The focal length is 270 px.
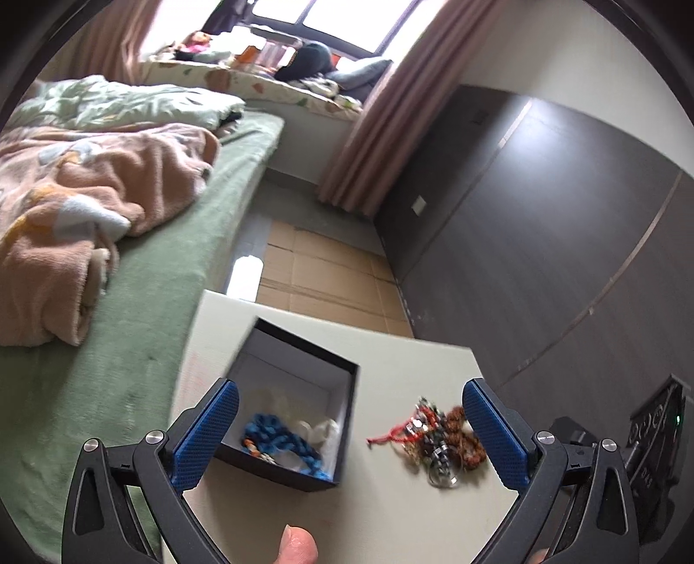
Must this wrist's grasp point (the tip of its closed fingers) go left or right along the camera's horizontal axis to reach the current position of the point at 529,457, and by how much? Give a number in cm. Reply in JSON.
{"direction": "right", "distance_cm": 5.4}

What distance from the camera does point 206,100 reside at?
0.549 metres

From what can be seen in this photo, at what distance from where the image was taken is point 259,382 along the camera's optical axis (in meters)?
0.240

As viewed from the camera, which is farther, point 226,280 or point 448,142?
point 448,142

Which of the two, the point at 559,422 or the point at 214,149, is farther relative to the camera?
the point at 214,149

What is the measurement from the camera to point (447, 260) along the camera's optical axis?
1.069 m

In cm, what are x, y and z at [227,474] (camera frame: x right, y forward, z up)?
(-9.9, 16.6, -13.9)

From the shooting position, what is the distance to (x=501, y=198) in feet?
2.762

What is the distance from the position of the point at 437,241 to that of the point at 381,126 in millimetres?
754

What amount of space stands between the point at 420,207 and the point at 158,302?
1.353 metres

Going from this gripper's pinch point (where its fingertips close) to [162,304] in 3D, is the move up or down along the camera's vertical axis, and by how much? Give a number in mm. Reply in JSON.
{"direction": "up", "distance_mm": 32}

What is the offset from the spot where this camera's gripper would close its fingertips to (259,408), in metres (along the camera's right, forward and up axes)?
(-0.083, 0.092, -0.063)

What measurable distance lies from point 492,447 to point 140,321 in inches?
11.75

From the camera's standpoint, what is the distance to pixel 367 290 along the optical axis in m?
1.245

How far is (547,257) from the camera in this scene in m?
0.640

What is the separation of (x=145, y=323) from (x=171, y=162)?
27.1cm

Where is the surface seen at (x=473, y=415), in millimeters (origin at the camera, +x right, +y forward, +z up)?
(49, 91, -45)

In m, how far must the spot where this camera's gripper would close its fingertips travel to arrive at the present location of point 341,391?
0.123

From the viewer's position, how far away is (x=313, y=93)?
1254mm

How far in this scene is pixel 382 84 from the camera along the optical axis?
1092mm

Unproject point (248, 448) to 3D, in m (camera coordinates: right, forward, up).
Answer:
(-0.079, 0.177, -0.115)

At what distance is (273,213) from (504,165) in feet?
3.760

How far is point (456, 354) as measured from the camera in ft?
1.381

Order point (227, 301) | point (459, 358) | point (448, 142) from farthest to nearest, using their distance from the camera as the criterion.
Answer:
point (448, 142)
point (459, 358)
point (227, 301)

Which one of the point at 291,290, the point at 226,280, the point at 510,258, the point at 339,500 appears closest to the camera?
the point at 339,500

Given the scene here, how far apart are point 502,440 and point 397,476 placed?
0.214m

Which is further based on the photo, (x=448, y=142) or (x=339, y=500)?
(x=448, y=142)
